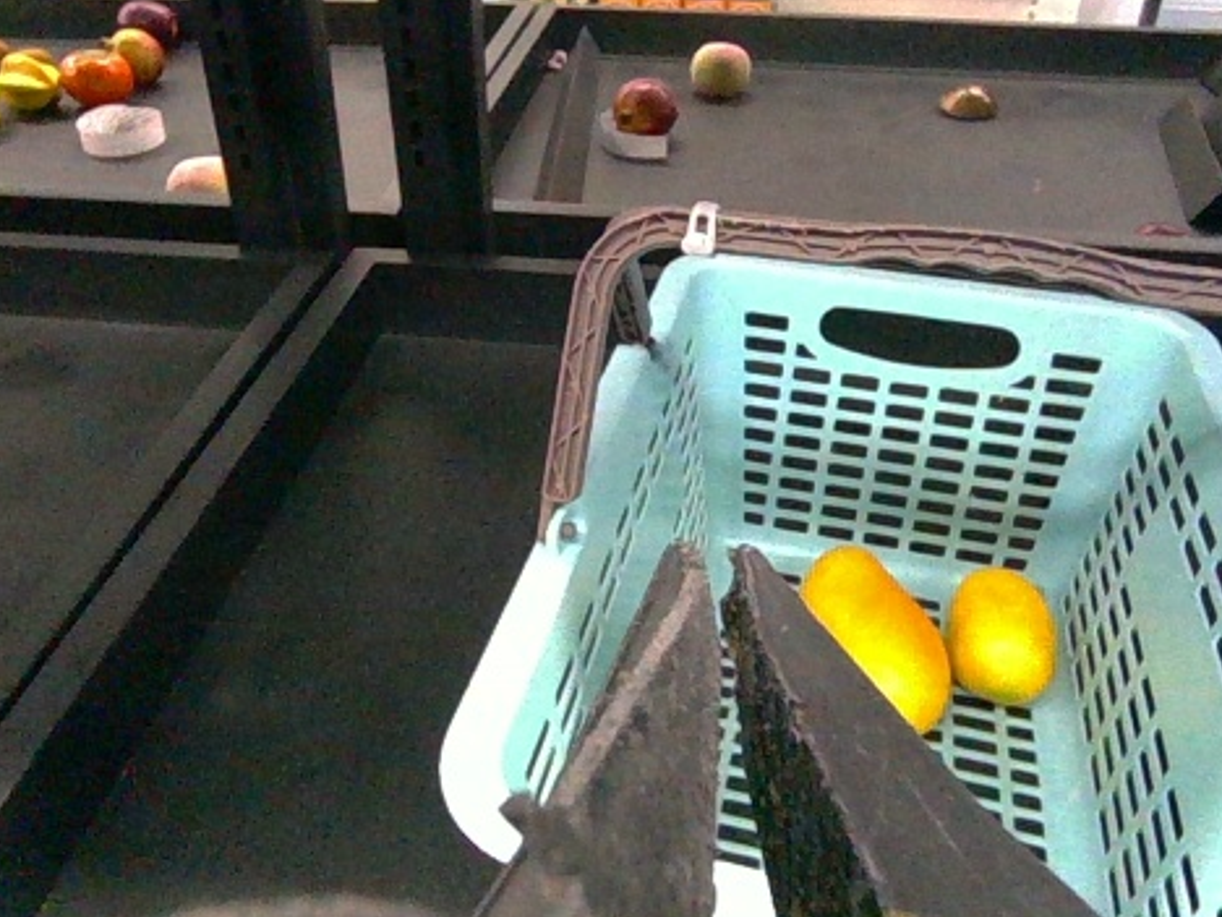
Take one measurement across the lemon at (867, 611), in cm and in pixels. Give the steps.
Physical size ≈ 9.8 cm
Edges: (821, 557), (947, 703)
Size in pixels = sqrt((947 - 821)^2 + (703 - 557)^2) = 193 px
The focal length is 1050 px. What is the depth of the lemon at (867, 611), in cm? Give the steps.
Depth = focal length * physical size / size in pixels = 1050 * 9.8 / 193 = 53.3 cm
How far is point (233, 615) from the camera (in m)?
0.631
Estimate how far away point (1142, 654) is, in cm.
48.9
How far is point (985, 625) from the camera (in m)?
0.551
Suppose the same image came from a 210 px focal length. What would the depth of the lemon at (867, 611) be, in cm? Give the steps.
Depth = focal length * physical size / size in pixels = 210 * 9.8 / 193 = 10.7 cm
